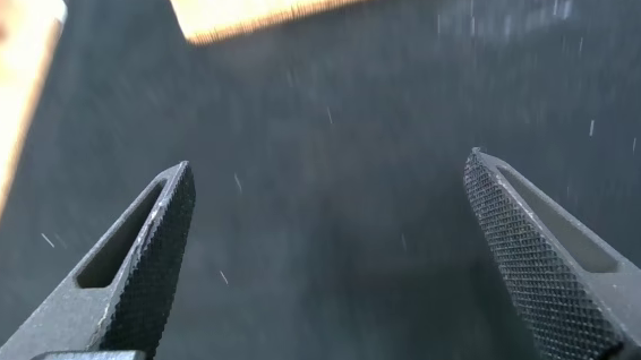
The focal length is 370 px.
What's the z-distance of the surface at (153, 16) from the camera? Use cm. Roughly is fine. Just the number. -> 42
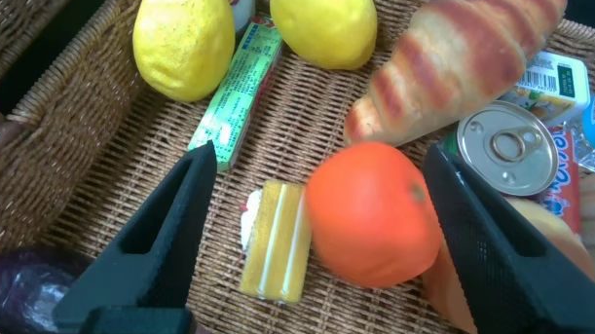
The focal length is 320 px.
What's the z-distance of the surface at (59, 162) from the camera? Use cm. Roughly is fine. Just the number. -> 18
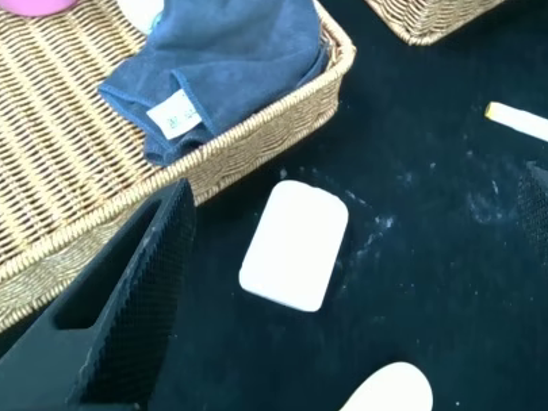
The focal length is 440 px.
What's the z-distance of the surface at (486, 34) from the camera? Use cm. Roughly is fine. Just the number. -> 41
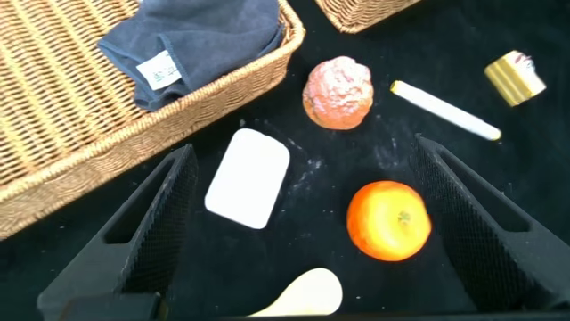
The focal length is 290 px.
What's the z-distance of the surface at (30, 253) from the camera? Use cm. Roughly is fine. Just the number. -> 23
